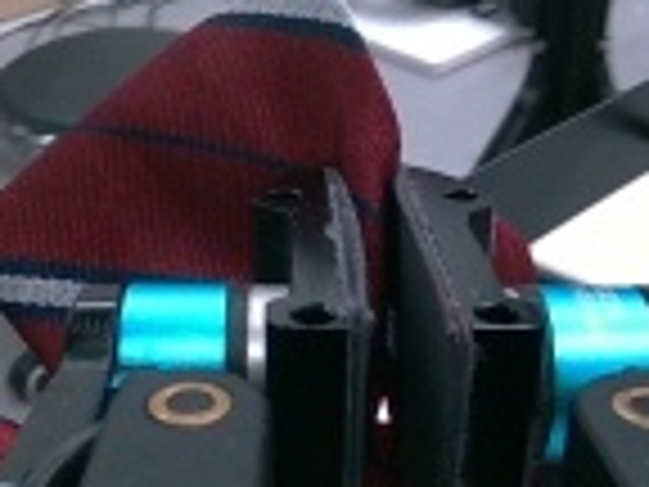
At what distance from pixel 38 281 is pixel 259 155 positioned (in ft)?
0.102

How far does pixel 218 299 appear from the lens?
8.8cm

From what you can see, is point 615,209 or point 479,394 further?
point 615,209

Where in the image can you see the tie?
(196,151)

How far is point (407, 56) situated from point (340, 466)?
87.20 inches

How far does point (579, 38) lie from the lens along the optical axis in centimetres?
138.5

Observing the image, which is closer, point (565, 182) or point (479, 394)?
point (479, 394)

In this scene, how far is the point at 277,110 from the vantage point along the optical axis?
11.5 centimetres

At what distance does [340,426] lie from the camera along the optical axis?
0.083 m

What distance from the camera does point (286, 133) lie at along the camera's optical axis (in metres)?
0.115

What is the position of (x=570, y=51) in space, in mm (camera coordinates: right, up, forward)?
(346, 272, 1397)

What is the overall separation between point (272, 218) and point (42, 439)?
3.9 centimetres

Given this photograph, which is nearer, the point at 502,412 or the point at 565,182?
the point at 502,412

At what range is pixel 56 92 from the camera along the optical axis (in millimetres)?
1196

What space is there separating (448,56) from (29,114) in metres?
1.281

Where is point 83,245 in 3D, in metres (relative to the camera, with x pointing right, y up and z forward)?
(-0.029, 0.000, 0.117)

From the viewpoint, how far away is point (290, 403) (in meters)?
0.082

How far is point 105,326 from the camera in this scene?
0.086m
